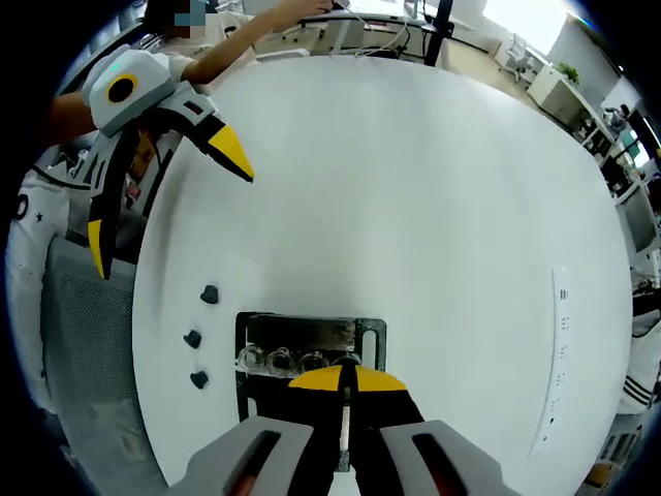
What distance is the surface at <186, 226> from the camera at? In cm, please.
The z-distance from the camera to the surface at <186, 226> is 21.5 cm.
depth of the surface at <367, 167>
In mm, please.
From where the picture was taken, the surface at <367, 167> is about 231 mm away.
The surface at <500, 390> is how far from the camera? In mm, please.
The surface at <500, 390> appears at a camera distance of 169 mm.
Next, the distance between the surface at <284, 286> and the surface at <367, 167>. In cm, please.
Taking depth into account, the surface at <284, 286> and the surface at <367, 167> are 15.7 cm apart.
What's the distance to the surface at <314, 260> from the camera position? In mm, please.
Along the camera's viewing axis, the surface at <314, 260> is 205 mm out.
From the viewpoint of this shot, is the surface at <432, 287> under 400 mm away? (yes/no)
Yes.
